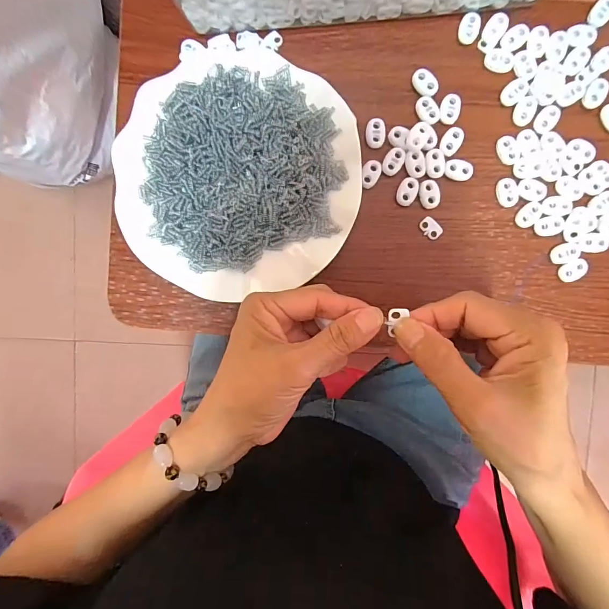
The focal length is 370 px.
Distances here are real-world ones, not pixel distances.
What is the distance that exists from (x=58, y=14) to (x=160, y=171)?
0.419 m

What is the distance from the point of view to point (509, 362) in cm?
19.3

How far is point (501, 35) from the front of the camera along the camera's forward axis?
0.931 ft

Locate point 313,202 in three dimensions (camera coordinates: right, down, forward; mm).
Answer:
(7, -79, 284)

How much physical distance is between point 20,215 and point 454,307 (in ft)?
3.717

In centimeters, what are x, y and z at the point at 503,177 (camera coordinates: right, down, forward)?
(16.0, -10.2, 29.4)

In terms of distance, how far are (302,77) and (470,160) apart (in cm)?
14.8

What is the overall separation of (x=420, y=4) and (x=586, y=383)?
2.823ft

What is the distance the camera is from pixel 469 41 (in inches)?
11.31

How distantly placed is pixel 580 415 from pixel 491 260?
0.772 m

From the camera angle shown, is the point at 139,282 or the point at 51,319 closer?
the point at 139,282

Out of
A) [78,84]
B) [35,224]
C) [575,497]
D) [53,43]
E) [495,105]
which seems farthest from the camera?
[35,224]

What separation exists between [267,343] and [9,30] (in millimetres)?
522

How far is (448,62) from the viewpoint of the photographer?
29.0 centimetres

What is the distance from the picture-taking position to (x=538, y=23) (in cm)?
28.3

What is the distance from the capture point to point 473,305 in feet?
0.662

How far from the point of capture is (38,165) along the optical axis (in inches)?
23.27

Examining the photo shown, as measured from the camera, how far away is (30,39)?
466mm

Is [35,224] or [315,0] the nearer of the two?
[315,0]

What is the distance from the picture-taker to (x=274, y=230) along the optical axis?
0.291 metres

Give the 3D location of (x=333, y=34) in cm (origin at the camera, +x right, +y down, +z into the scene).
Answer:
(2.4, -22.4, 30.2)

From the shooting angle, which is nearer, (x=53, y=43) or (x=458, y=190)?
(x=458, y=190)

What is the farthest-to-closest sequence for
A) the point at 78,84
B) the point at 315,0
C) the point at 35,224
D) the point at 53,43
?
the point at 35,224, the point at 78,84, the point at 53,43, the point at 315,0
